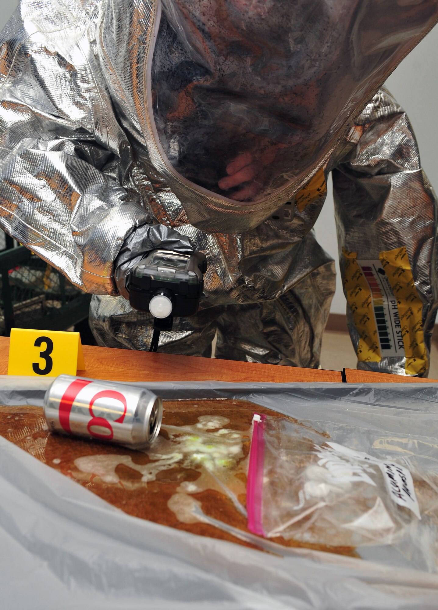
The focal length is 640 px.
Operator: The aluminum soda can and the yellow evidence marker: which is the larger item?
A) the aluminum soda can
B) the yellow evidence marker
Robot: A
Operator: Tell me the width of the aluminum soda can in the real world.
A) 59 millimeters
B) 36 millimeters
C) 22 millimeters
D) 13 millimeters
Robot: A
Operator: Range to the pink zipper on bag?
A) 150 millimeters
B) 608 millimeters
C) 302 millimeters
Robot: B
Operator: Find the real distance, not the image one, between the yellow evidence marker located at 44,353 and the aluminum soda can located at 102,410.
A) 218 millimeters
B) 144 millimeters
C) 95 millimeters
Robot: A
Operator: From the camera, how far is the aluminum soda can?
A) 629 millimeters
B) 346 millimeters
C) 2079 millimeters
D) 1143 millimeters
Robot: A
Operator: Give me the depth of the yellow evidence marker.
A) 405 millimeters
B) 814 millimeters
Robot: B
